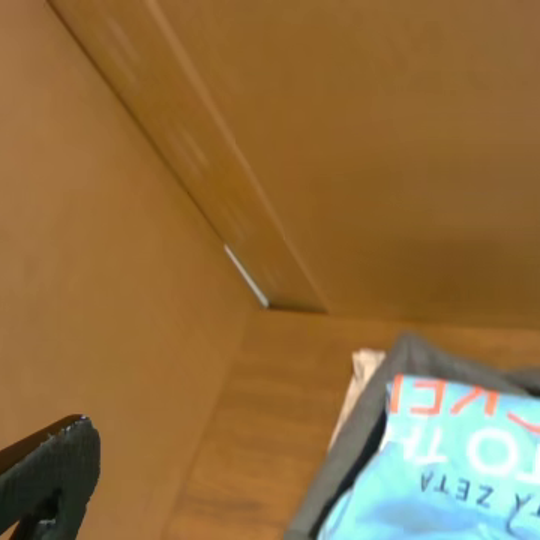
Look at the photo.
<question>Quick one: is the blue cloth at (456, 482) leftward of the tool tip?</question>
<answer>Nope.</answer>
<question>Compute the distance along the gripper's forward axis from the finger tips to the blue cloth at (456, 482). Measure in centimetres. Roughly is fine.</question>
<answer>The approach depth from the fingertips to the blue cloth at (456, 482) is about 20 cm.</answer>
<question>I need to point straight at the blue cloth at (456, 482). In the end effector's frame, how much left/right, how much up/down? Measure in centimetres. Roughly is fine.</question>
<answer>The alignment correction needed for the blue cloth at (456, 482) in the gripper's frame is 10 cm right and 24 cm down.</answer>
